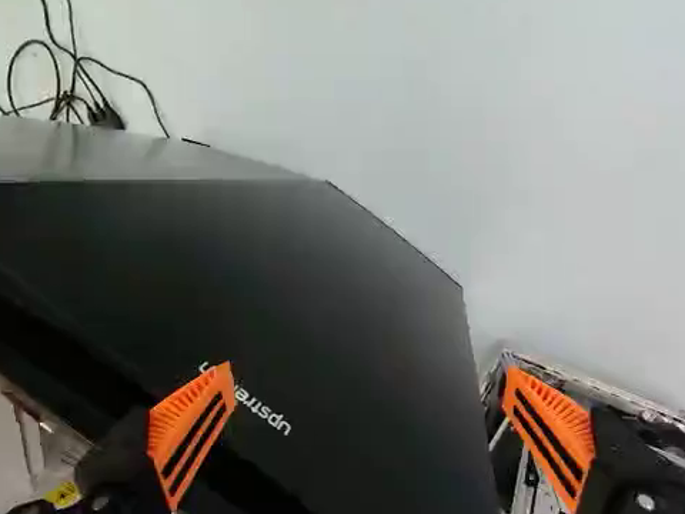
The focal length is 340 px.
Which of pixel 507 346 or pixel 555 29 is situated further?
pixel 507 346

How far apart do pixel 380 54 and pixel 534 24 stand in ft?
1.08

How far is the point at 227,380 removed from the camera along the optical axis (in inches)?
6.62

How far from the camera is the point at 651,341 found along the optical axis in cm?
74.4

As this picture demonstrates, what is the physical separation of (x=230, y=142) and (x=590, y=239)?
940 mm

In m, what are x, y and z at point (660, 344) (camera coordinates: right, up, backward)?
(0.776, -0.210, -0.739)

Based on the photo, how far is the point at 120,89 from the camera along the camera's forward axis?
1047 millimetres

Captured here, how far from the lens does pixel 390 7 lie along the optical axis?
80.8 cm

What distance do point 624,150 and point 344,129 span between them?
0.63m

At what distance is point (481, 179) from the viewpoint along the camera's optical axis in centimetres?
81.0

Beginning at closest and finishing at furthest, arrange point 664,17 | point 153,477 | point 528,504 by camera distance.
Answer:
point 153,477, point 528,504, point 664,17

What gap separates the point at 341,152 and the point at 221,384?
31.68 inches

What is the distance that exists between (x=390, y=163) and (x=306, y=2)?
15.83 inches

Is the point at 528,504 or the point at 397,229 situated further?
the point at 397,229

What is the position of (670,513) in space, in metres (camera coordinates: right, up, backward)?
(0.098, -0.076, -0.083)

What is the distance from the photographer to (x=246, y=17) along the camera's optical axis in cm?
90.5

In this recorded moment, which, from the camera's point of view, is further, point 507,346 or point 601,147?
point 507,346

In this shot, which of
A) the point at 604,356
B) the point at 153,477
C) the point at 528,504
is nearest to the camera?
the point at 153,477

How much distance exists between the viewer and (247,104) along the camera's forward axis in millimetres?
947

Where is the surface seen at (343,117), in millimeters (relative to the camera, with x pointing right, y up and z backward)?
(4, 335, -882)

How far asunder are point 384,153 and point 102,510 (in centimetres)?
85.6

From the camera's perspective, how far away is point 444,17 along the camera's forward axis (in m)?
0.78

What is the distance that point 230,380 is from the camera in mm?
171
